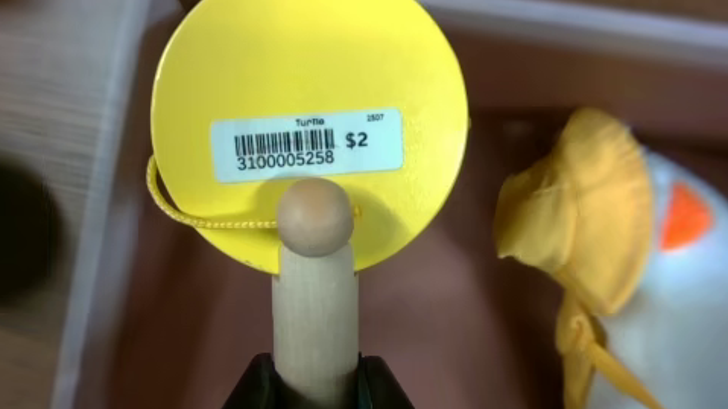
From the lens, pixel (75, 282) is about 189 mm away.
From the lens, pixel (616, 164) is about 127 mm away.
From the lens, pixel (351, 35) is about 72 mm away.
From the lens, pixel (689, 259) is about 128 mm away.
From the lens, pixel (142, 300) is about 187 mm away.
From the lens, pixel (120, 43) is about 188 mm away.
